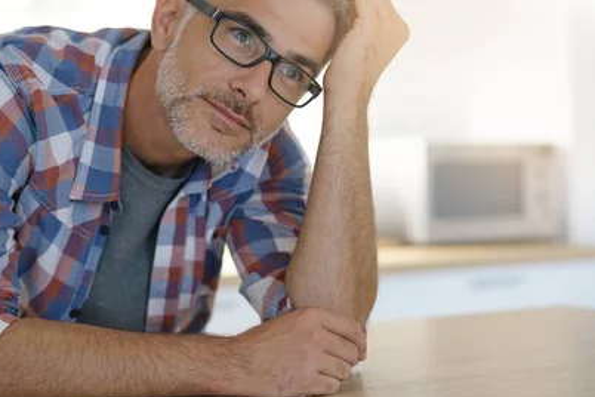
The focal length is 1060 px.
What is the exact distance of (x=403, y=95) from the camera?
3.77 metres

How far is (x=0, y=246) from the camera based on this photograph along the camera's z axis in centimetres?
123

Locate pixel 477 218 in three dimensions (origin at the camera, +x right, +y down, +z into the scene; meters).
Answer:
(0.58, 0.06, 3.42)

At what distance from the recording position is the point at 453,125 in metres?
3.87

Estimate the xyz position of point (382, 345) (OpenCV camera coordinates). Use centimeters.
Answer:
(12, 20, 147)

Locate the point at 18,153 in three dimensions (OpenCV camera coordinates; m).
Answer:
(-0.34, -0.06, 1.30)

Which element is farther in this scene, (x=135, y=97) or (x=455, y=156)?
(x=455, y=156)

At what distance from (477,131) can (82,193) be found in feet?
8.73

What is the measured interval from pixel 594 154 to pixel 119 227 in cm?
245

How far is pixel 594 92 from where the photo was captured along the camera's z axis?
11.8 ft

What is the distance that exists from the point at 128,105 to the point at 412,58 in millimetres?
2378

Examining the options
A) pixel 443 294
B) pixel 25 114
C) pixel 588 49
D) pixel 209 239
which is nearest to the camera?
pixel 25 114

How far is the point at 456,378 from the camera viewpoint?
47.3 inches

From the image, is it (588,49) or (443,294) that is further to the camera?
(588,49)

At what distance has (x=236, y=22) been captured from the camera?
4.54ft

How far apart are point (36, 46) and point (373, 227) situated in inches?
21.1

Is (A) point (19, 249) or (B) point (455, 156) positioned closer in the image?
(A) point (19, 249)

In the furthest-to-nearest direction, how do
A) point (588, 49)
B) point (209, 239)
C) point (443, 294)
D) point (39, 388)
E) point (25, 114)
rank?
1. point (588, 49)
2. point (443, 294)
3. point (209, 239)
4. point (25, 114)
5. point (39, 388)

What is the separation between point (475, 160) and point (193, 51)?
2071 millimetres

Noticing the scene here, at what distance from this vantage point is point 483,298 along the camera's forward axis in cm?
307

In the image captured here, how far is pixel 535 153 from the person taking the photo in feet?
11.4

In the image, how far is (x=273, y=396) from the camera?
112 centimetres

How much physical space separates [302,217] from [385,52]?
0.29m
